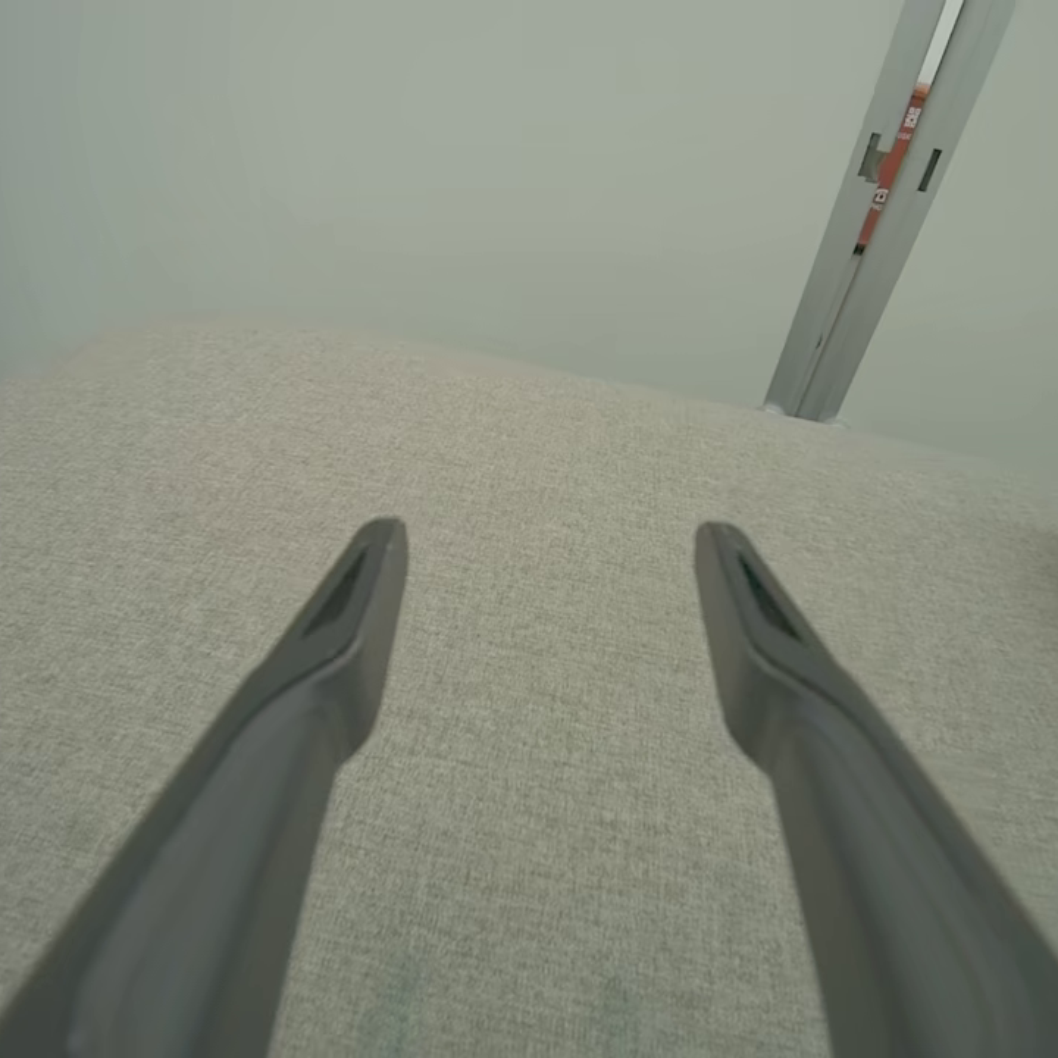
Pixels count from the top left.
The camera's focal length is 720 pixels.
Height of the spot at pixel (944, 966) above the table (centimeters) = 13
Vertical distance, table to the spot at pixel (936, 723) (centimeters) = 0
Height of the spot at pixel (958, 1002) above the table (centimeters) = 13
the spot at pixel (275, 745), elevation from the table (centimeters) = 12
